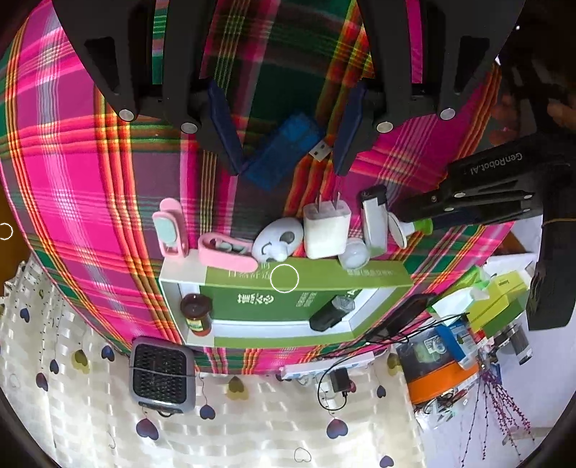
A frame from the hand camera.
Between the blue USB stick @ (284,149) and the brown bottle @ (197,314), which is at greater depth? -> The brown bottle, it's more distant.
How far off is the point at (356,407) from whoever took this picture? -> The point at (356,407) sits about 46.9 cm away.
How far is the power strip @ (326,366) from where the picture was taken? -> The power strip @ (326,366) sits about 47.0 cm away.
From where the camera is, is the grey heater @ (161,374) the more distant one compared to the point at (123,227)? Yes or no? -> Yes
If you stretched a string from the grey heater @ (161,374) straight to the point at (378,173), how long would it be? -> I get 39.3 cm.
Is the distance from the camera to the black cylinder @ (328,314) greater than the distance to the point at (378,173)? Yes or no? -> Yes
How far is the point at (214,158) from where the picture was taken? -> That's 12.7 cm.
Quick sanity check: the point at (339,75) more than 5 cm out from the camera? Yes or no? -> Yes
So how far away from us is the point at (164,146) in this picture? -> About 11.4 cm.
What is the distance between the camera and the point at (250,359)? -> The camera is 40.0 cm from the point at (250,359).
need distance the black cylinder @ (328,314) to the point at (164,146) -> 24.0 cm or so.
